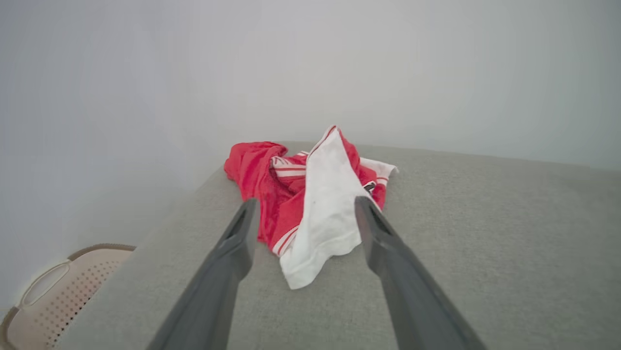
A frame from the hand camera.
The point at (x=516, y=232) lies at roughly 10.5in from the camera.
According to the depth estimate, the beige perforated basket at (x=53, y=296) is 20.3in from the camera.
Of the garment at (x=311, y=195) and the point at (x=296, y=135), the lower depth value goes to the garment at (x=311, y=195).
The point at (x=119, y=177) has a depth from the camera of 25.7in.
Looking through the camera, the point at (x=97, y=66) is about 21.9in away.
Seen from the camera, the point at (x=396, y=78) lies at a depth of 21.4in.
